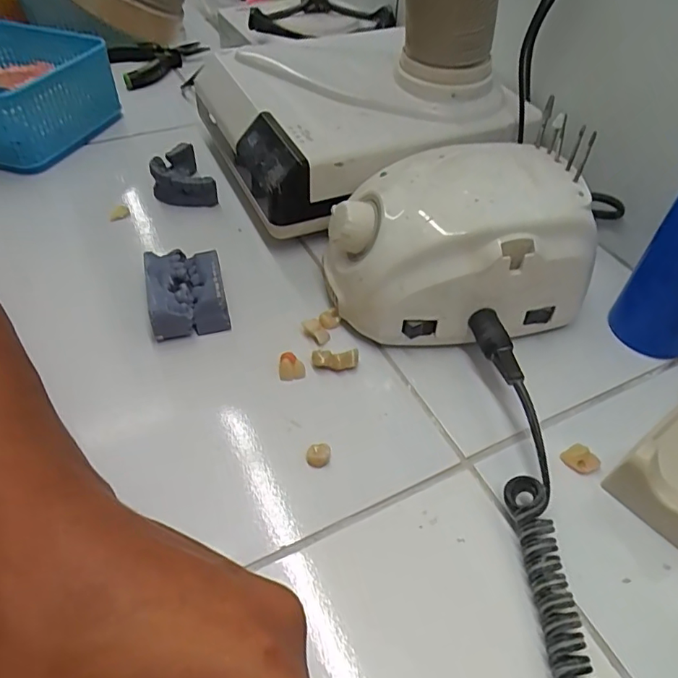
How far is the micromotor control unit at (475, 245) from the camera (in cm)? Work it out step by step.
Edge pixels: (324, 250), (596, 250)
Real span ≈ 15.8 cm
Span in the image = 596 − 324 = 272 px
Focal length ≈ 530 px
Depth = focal length × real span ÷ span in the image = 530 × 15.8 ÷ 272 = 30.8 cm
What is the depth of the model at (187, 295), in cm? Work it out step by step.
Edge pixels: (176, 249), (189, 336)
Real span ≈ 5.2 cm
Span in the image = √((189 − 176)² + (336 − 249)²) = 88 px
Depth = focal length × real span ÷ span in the image = 530 × 5.2 ÷ 88 = 31.3 cm
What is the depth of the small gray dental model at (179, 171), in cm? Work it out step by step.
Edge pixels: (153, 186), (216, 186)
Real span ≈ 4.9 cm
Span in the image = 216 − 153 = 63 px
Depth = focal length × real span ÷ span in the image = 530 × 4.9 ÷ 63 = 41.2 cm
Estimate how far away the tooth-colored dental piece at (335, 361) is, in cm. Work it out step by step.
Edge pixels: (311, 361), (358, 360)
Real span ≈ 2.6 cm
Span in the image = √((358 − 311)² + (361 − 360)²) = 47 px
Depth = focal length × real span ÷ span in the image = 530 × 2.6 ÷ 47 = 29.3 cm
